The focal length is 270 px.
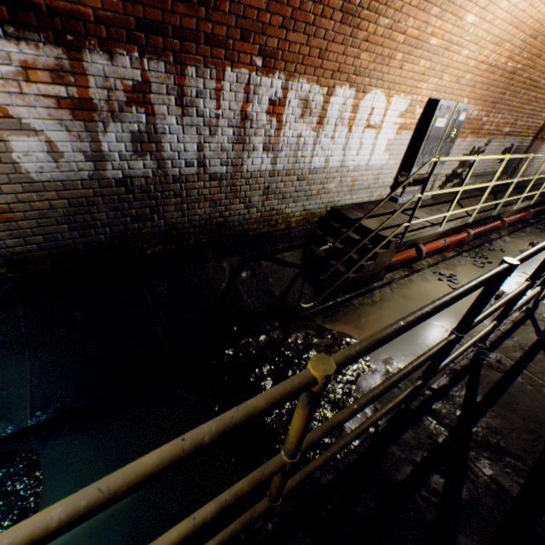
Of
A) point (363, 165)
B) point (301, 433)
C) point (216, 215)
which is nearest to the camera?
point (301, 433)

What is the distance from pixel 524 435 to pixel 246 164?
387 centimetres

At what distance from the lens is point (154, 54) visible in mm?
2574

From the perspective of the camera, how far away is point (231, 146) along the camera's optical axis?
3.51 m

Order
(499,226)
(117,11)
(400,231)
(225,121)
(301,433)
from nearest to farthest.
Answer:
1. (301,433)
2. (117,11)
3. (225,121)
4. (400,231)
5. (499,226)

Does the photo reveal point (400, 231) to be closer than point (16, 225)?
No

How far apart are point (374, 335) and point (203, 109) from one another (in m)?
3.23

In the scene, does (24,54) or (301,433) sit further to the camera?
(24,54)

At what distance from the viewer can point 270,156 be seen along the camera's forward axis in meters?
3.90

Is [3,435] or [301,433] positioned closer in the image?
[301,433]

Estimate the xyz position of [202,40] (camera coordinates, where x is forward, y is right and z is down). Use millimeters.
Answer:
(2695, -695, -2295)

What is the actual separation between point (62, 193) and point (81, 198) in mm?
162

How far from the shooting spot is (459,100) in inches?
217

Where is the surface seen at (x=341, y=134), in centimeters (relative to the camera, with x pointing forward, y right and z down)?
(440, 112, -222)

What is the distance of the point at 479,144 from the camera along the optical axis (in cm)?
703

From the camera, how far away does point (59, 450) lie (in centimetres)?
235

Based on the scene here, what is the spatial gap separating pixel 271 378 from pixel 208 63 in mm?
3450

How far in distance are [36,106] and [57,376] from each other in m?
2.50

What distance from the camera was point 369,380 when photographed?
3316 millimetres

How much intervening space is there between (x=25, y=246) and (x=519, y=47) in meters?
8.51

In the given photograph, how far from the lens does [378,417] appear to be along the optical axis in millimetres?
1619

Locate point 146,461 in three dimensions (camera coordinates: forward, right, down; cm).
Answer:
(49, -22, 34)

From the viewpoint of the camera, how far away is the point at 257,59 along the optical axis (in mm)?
3066
